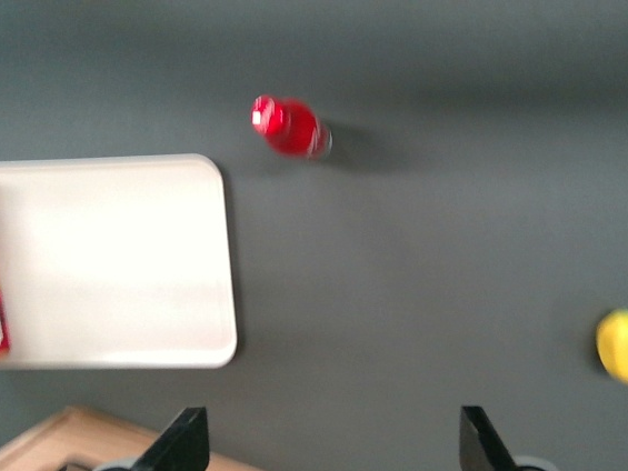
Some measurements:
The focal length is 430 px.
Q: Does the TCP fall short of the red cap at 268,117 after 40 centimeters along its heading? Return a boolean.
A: False
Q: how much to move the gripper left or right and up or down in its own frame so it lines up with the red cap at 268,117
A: Move the gripper 6.0 centimeters left and 14.6 centimeters up.
